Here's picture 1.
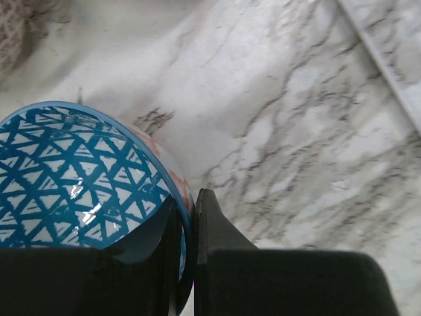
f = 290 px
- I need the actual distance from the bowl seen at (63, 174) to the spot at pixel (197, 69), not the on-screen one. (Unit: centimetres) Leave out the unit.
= 10.1
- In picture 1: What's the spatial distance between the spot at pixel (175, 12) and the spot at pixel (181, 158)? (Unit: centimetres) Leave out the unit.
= 8.7
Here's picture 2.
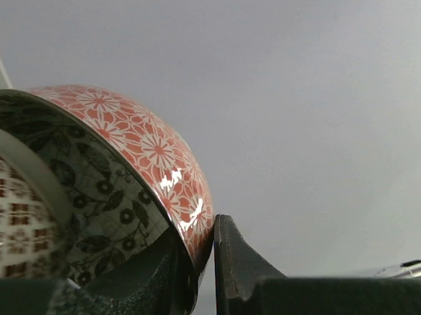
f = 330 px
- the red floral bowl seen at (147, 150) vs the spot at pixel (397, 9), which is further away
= spot at pixel (397, 9)
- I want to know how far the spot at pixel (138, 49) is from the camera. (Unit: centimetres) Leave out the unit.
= 39.2
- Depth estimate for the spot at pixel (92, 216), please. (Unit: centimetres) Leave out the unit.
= 17.6
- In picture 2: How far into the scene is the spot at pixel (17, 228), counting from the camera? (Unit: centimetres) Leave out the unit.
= 10.6
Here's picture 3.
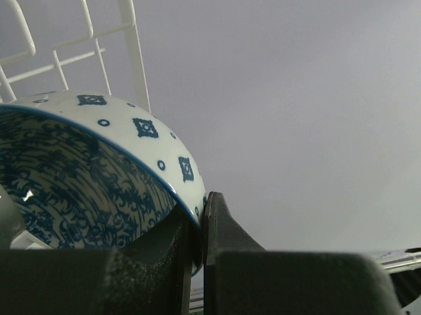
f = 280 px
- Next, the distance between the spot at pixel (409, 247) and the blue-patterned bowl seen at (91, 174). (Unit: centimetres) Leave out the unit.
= 91.9
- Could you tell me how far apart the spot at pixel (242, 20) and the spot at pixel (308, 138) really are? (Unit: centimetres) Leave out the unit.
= 25.6
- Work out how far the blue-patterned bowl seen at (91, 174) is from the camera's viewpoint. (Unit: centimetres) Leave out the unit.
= 16.0
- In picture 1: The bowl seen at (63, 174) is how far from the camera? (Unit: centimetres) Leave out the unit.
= 16.9
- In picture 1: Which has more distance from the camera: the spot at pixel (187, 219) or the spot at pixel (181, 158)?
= spot at pixel (181, 158)
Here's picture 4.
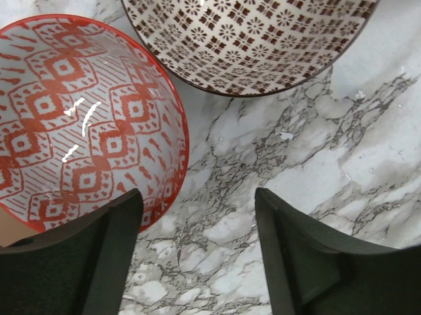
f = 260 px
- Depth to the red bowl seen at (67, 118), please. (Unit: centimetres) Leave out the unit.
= 17.5
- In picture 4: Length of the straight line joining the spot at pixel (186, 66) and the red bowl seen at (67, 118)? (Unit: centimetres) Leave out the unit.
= 9.7
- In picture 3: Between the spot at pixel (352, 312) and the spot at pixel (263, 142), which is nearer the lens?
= spot at pixel (352, 312)
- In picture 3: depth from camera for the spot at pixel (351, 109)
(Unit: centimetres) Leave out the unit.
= 53.6
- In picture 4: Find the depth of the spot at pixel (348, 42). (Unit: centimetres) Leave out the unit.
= 11.2
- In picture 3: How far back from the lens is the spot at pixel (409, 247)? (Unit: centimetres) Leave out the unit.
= 78.0
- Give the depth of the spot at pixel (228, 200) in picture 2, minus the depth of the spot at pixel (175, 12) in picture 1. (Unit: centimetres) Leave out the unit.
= 36.6
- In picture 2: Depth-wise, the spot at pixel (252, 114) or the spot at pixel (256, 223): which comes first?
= spot at pixel (252, 114)
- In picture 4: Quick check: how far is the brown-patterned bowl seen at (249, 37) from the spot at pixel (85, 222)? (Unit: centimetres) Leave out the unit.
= 13.4
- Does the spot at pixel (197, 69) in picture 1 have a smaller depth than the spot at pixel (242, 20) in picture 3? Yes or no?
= Yes.
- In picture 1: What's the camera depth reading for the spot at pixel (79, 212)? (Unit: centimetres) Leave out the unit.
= 17.5
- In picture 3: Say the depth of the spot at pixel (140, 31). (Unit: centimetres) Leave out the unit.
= 42.6
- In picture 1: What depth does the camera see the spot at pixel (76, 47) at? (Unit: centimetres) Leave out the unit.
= 17.3
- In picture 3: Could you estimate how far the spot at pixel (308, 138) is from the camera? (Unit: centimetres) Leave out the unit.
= 55.6
